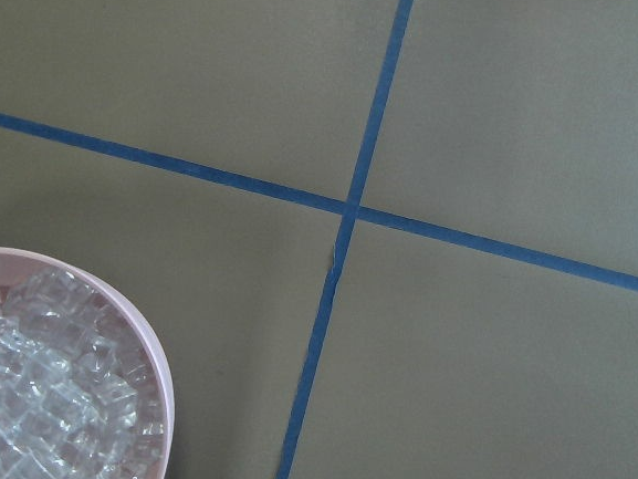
What's the depth to the point at (523,110)? Report lengths in cm. Reply in plain English. -> That's 38 centimeters.
camera to the point at (304,157) distance pls
Report lengths in cm. Reply in plain English. -> Close to 38 centimeters.
Estimate the camera's range to the point at (553,48). Report lengths in cm. Reply in plain English. -> It's about 38 centimeters away.
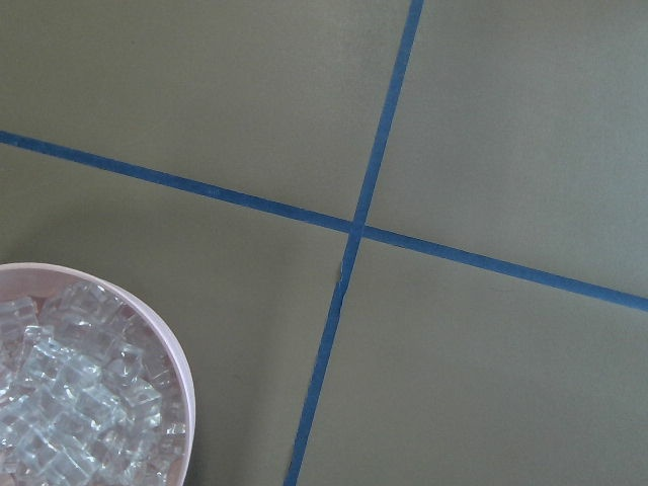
What's the depth to the point at (43,24)? Report lengths in cm. Reply in plain English. -> That's 39 centimeters.
camera to the point at (56,61) distance pls
Report lengths in cm. Reply in plain English. -> Close to 39 centimeters.
Estimate the camera's range to the point at (474,104). Report lengths in cm. Reply in plain English. -> It's about 39 centimeters away.
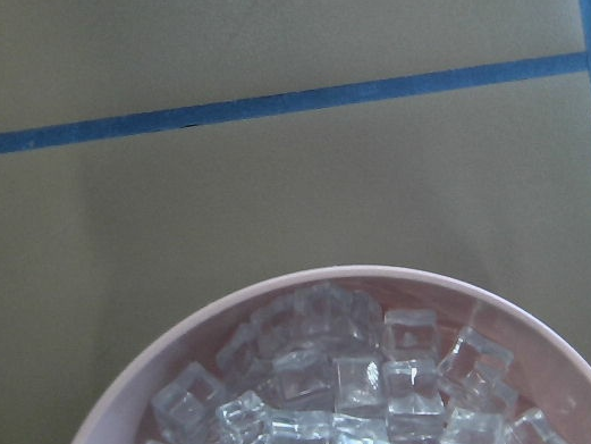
What's the depth to the point at (551,198)? Report lengths in cm. Reply in plain English. -> That's 27 centimeters.
camera to the point at (180,362) distance pls
Report lengths in cm. Reply in plain English. -> Close to 22 centimeters.
Estimate the camera's range to the point at (475,428). Report lengths in cm. Reply in plain English. -> It's about 21 centimeters away.
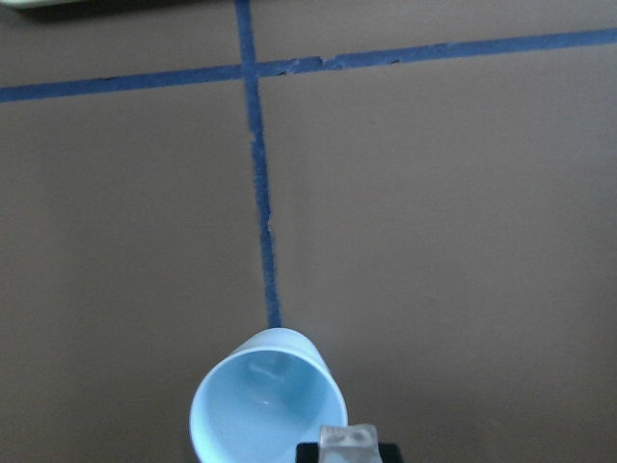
What's the depth to the point at (592,275)? Report lengths in cm. Reply in plain English. -> That's 30 centimeters.
camera to the point at (8,413) distance pls
Report lengths in cm. Reply in plain English. -> Close to 30 centimeters.
Estimate the camera's range to the point at (570,367). Report lengths in cm. Reply in plain English. -> It's about 30 centimeters away.
